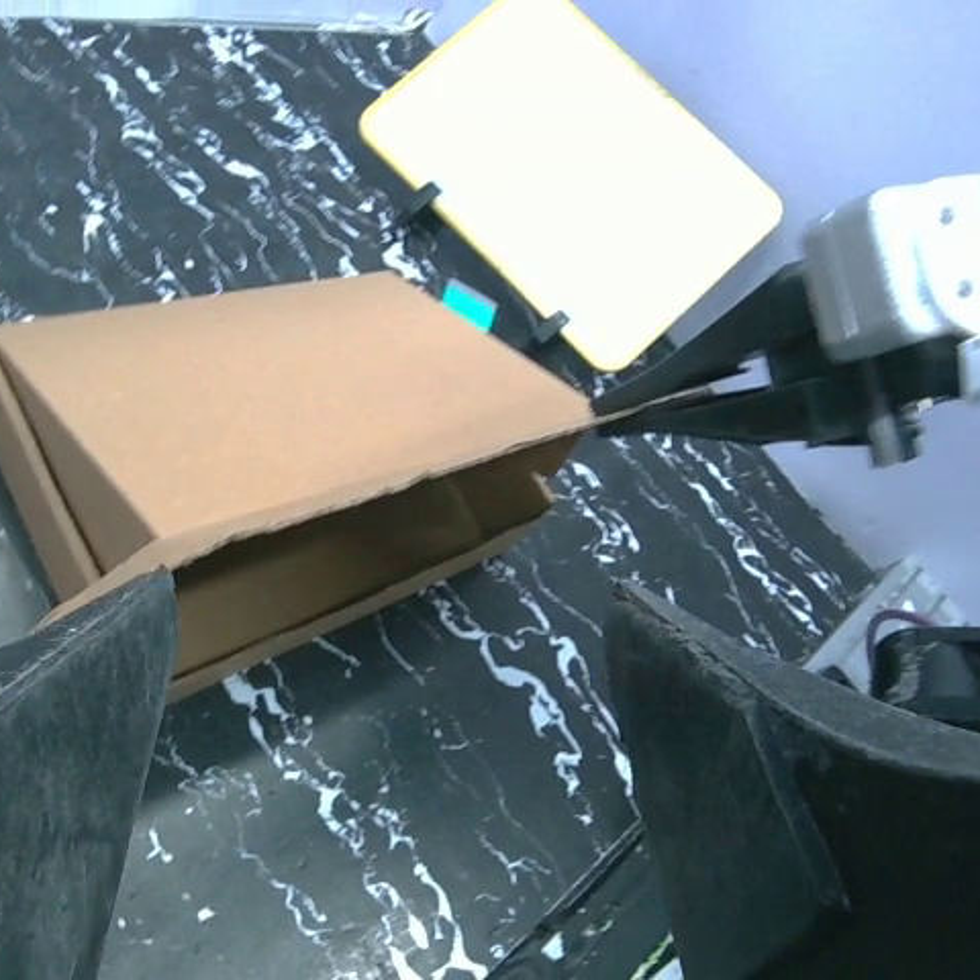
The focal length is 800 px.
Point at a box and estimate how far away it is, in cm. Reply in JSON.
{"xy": [313, 448], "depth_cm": 33.9}
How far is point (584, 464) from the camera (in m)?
0.594
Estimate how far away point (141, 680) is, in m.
0.130
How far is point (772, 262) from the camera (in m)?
0.709
